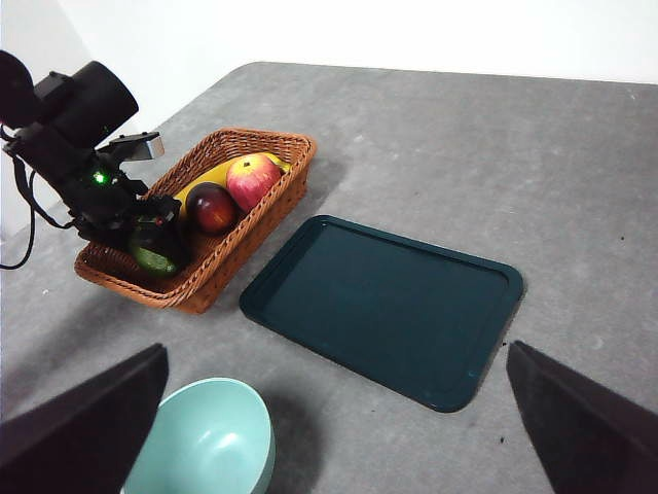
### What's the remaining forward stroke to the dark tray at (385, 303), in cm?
Roughly 31.4cm.

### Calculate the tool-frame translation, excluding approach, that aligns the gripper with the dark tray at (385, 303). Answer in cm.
4.8cm to the right, 15.3cm down.

